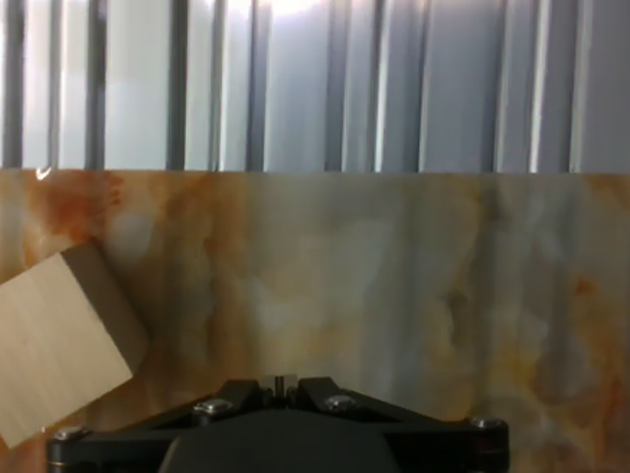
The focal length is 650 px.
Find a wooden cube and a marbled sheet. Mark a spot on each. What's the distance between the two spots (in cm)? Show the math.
Wooden cube: at (43, 342), depth ≈ 26.8 cm
Marbled sheet: at (526, 299), depth ≈ 33.6 cm
Gap across the image ≈ 22.3 cm
Depth gap = 33.6 − 26.8 = 6.8 cm
Straight-line distance = √(gap across the image² + depth gap²) = √(22.3² + 6.8²) = 23.3 cm
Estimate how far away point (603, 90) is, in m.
0.34
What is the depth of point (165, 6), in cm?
32.5
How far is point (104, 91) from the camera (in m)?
0.33
